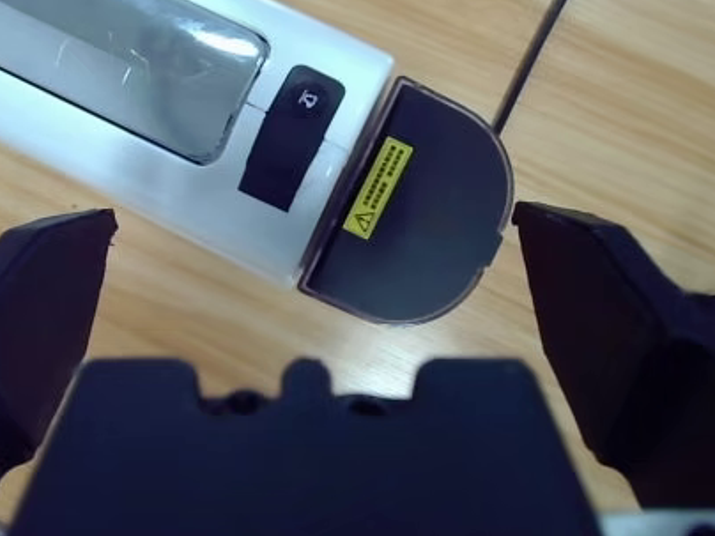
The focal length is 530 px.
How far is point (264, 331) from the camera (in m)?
0.396
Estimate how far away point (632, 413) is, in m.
0.084
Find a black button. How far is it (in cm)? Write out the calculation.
Pixel: (292, 135)
Edges: (260, 198), (319, 74)
Size in the image = sqrt((319 - 260)^2 + (198 - 74)^2) = 137 px
Actual size ≈ 4.7 cm
Distance from the camera = focal length * actual size / size in the image = 530 * 4.7 / 137 = 18.2 cm
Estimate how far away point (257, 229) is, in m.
0.190
